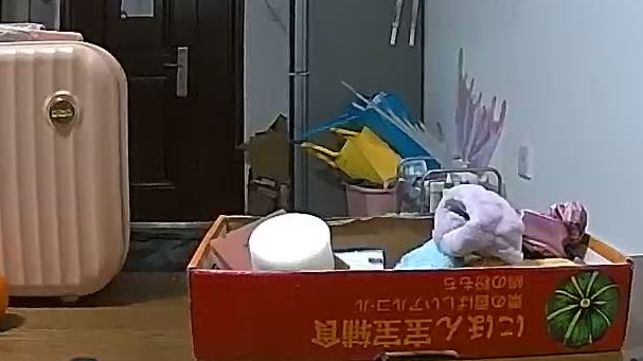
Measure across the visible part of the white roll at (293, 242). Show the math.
True size ≈ 6.1 cm
Edge pixels: (246, 242), (331, 242)
Apparent size = 331 - 246 = 85 px
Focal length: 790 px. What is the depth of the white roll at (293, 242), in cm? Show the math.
Distance from the camera = focal length · true size / apparent size = 790 · 6.1 / 85 = 56.7 cm
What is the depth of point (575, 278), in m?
0.57
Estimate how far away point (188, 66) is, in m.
4.94
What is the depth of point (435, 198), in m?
2.30
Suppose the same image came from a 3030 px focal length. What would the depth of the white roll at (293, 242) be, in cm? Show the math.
Distance from the camera = focal length · true size / apparent size = 3030 · 6.1 / 85 = 217.4 cm
